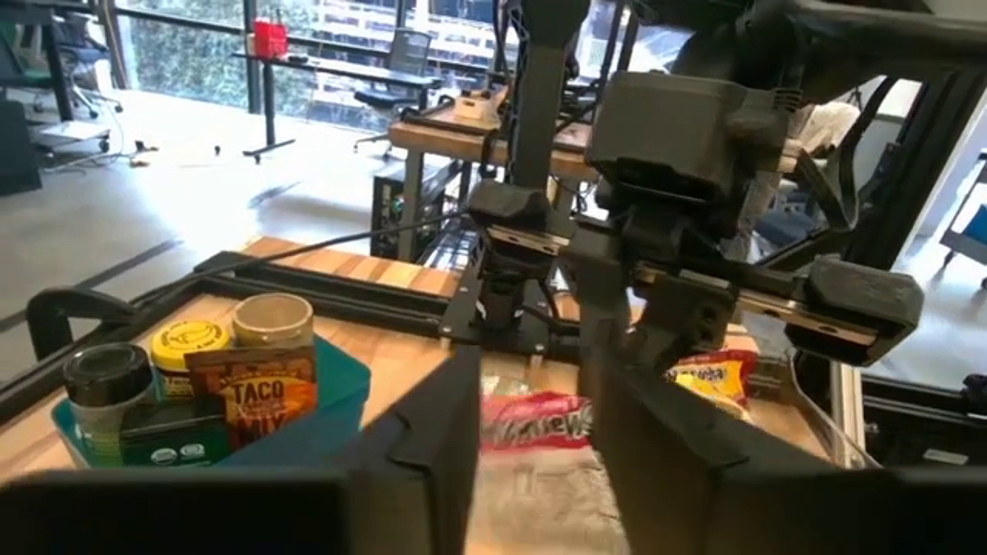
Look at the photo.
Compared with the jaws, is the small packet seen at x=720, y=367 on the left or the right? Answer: Pretty sure it's right.
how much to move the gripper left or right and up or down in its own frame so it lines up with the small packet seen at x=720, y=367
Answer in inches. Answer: Move 8.0 inches right and 7.2 inches down.
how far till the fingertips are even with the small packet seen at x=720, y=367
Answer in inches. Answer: 12.7 inches or so.
